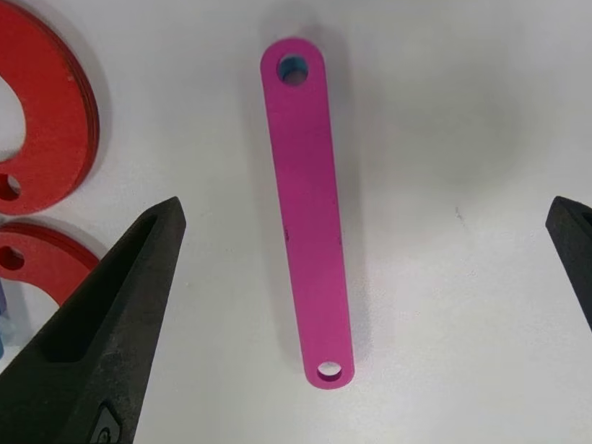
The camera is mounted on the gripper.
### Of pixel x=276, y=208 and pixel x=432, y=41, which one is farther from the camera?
pixel x=276, y=208

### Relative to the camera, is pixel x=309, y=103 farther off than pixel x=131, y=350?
yes

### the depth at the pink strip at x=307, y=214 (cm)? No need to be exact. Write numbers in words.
sixteen centimetres

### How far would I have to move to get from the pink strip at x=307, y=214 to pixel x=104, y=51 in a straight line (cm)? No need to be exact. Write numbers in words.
eight centimetres

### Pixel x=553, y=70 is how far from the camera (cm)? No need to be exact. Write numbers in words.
fifteen centimetres

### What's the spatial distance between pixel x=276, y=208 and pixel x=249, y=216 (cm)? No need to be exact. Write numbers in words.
one centimetre

